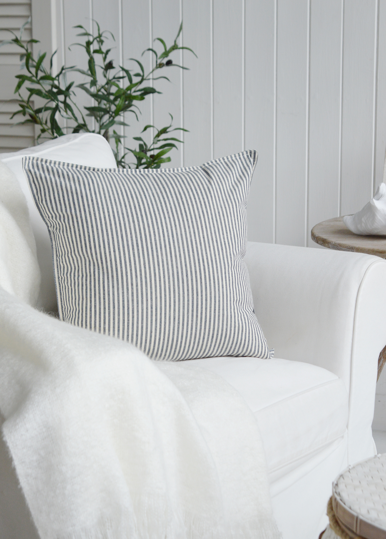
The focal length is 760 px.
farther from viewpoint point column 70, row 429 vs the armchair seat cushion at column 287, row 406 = armchair seat cushion at column 287, row 406
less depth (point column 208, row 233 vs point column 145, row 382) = point column 145, row 382
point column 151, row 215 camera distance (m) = 1.39
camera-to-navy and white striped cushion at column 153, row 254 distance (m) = 1.37
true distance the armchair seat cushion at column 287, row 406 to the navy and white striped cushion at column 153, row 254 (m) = 0.36
